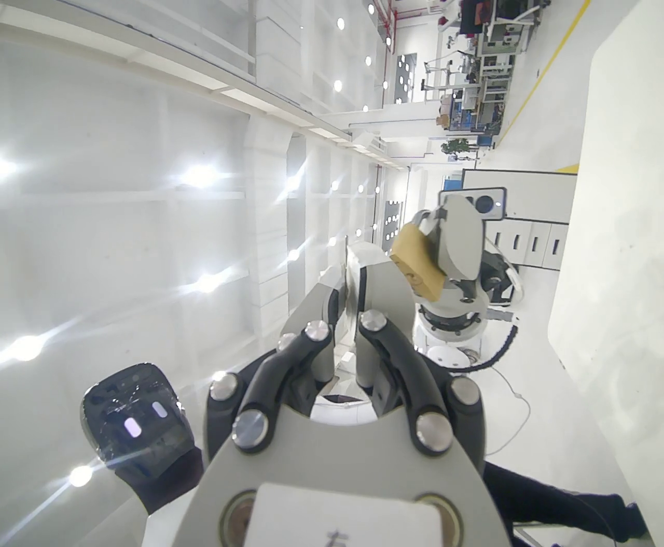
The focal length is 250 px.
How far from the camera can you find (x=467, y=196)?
0.814 feet

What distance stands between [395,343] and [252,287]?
452.3 centimetres

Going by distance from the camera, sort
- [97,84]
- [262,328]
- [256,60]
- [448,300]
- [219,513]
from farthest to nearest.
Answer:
[262,328]
[256,60]
[97,84]
[448,300]
[219,513]

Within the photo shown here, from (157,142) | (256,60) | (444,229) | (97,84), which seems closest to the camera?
(444,229)

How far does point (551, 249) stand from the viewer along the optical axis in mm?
2007

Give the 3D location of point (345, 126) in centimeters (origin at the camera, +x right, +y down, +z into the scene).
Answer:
(26.0, -277.5, 500.5)

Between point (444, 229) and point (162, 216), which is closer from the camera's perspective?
point (444, 229)

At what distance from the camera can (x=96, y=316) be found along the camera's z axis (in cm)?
252.6

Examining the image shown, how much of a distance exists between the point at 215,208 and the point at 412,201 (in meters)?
4.840

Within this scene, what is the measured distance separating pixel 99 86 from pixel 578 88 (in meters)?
4.359

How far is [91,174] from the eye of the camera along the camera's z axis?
7.398 feet

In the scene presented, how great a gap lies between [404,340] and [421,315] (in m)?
0.213

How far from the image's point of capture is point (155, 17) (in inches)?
89.81

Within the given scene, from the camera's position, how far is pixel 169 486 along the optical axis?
1.287 ft

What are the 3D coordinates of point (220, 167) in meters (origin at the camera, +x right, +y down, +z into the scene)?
(-1.573, -1.328, 3.405)

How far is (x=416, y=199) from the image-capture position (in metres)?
6.379

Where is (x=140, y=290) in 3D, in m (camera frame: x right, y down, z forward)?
(-2.325, 0.346, 2.876)

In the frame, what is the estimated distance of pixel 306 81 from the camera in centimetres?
411.6

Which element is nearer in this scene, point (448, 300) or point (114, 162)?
point (448, 300)

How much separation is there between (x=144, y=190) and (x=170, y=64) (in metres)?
1.336

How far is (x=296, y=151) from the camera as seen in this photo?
14.880 ft

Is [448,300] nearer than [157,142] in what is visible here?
Yes

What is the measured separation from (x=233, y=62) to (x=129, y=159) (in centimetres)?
184.2
